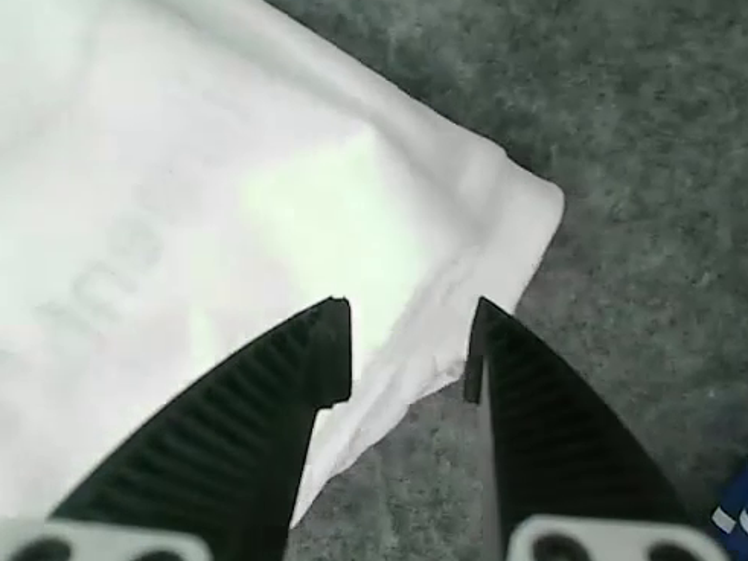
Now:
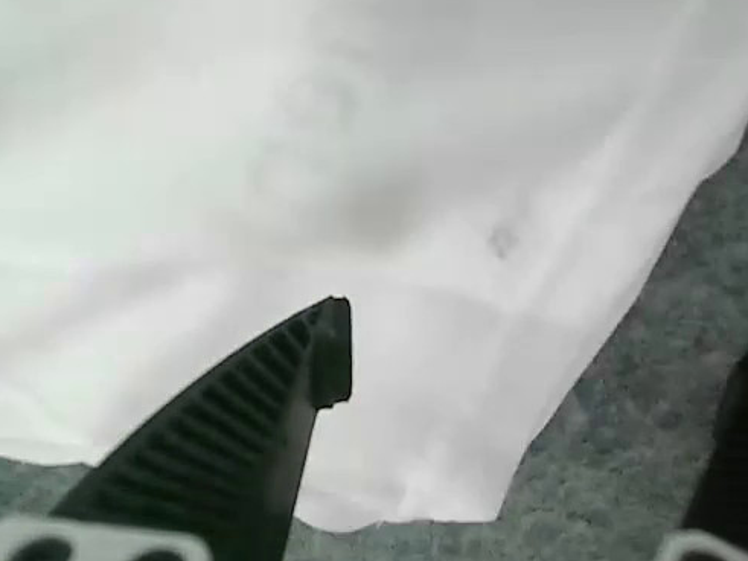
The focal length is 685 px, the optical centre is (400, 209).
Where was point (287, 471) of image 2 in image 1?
on the gripper
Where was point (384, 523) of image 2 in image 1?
out of view
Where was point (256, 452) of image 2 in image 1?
on the gripper
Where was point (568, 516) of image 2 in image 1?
out of view
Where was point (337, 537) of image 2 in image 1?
out of view
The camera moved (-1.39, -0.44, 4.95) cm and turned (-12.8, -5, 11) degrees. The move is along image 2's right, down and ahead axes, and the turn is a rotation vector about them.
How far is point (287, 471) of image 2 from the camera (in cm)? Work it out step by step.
Match in image 1: it moves with the camera, so can't triangulate
Depth ≈ 9.8 cm
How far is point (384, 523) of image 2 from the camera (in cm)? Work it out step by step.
Match in image 1: out of view, so can't triangulate
Depth ≈ 21.5 cm
